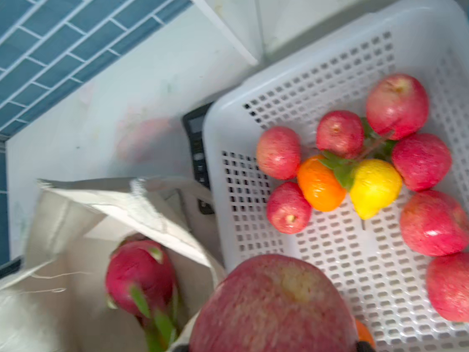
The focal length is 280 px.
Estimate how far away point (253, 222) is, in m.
0.33
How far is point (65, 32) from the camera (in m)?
0.53
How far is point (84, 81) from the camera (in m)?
0.65
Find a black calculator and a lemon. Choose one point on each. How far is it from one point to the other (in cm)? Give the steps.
Black calculator: at (192, 119), depth ≈ 42.3 cm
Lemon: at (377, 180), depth ≈ 29.1 cm
Gap in the image plane ≈ 24.3 cm
Depth gap = 42.3 - 29.1 = 13.2 cm
Straight-line distance = √(gap in the image plane² + depth gap²) = √(24.3² + 13.2²) = 27.7 cm
